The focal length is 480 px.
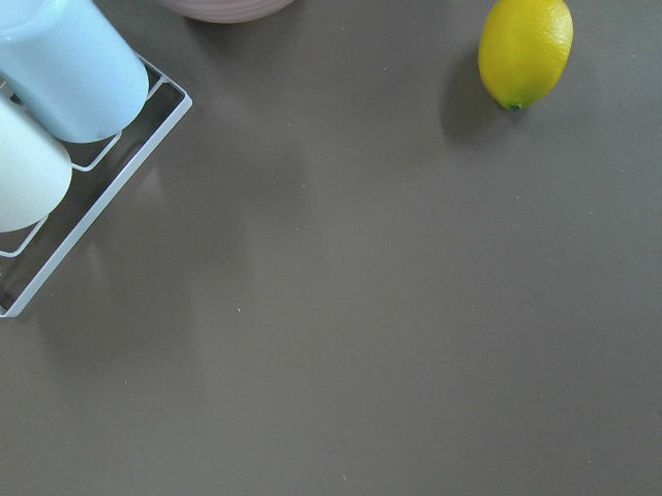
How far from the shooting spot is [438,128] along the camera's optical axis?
38.6 cm

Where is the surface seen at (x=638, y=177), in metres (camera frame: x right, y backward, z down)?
(0.241, -0.376, -0.058)

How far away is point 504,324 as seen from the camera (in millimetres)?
368

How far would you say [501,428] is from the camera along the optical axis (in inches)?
14.17

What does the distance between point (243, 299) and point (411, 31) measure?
0.257m

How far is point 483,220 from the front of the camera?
377mm

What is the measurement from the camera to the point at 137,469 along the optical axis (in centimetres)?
36.5

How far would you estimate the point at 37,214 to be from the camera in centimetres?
30.1

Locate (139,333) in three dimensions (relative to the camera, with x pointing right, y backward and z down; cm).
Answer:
(-15.0, -37.7, 6.5)

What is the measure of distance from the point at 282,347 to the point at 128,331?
0.122 meters

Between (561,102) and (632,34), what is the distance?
84 millimetres

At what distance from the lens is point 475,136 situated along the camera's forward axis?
38.4cm

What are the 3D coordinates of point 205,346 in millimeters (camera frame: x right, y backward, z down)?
(-98, -374, 75)

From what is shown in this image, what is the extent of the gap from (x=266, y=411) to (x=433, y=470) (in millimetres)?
133

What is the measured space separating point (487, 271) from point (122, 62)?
0.953ft

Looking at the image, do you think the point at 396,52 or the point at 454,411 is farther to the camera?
the point at 396,52

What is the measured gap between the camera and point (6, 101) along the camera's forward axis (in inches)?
10.71

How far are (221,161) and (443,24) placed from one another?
21.4 centimetres

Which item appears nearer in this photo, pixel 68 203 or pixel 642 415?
pixel 642 415

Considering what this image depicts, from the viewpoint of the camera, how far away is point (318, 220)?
381mm
